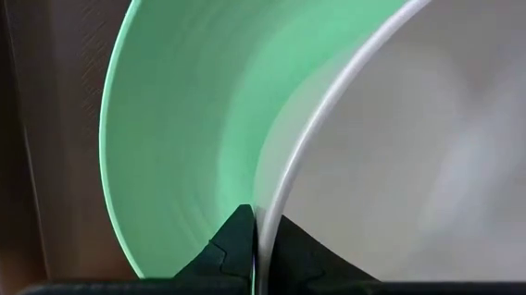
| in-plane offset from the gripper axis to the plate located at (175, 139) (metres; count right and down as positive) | [-0.04, -0.02] |
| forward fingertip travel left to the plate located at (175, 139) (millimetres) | 37 |
